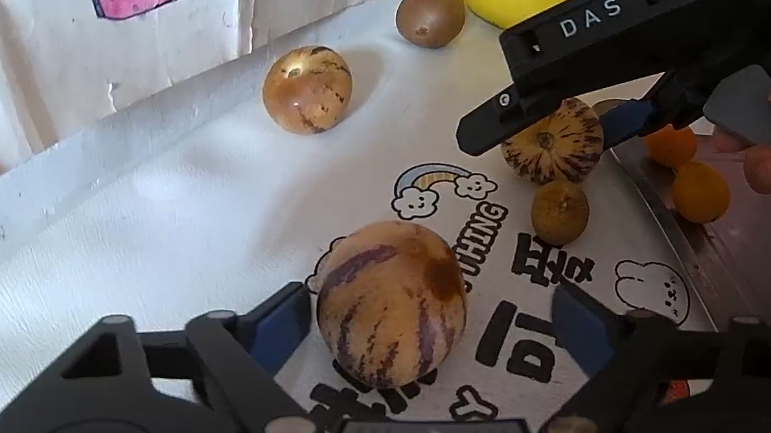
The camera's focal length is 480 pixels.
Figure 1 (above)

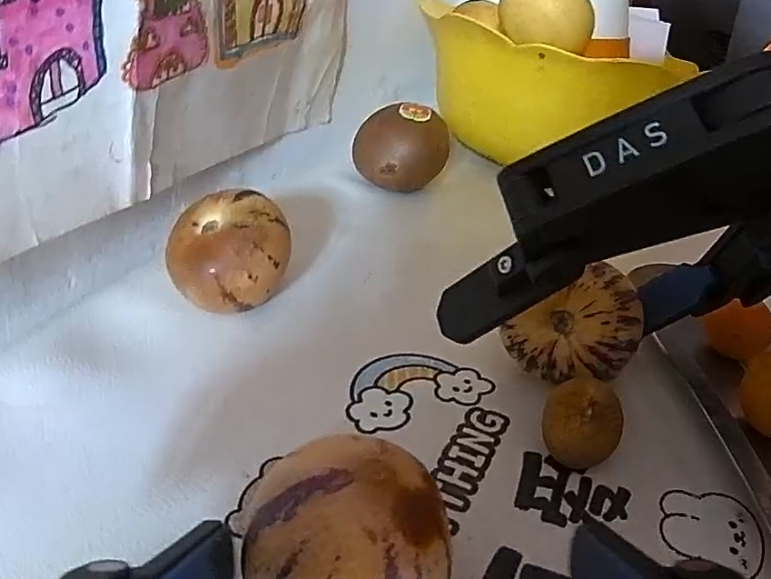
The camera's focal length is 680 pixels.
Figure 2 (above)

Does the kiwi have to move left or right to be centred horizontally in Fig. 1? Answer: left
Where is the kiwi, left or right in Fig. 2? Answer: right
